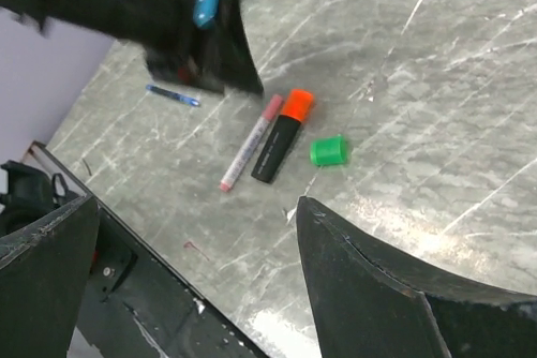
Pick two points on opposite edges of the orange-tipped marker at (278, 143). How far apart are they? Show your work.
Actual span ~ 10.5 cm
Endpoints: (260, 181), (305, 91)
Span in pixels = sqrt((305 - 260)**2 + (181 - 91)**2) = 101 px
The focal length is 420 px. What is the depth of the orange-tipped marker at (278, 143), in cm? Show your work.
Distance = focal length * actual span / span in pixels = 420 * 10.5 / 101 = 43.7 cm
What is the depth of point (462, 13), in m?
0.394
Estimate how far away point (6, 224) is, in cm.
45.2
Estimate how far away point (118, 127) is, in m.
0.648
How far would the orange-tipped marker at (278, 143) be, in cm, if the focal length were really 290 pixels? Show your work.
Distance = focal length * actual span / span in pixels = 290 * 10.5 / 101 = 30.1 cm
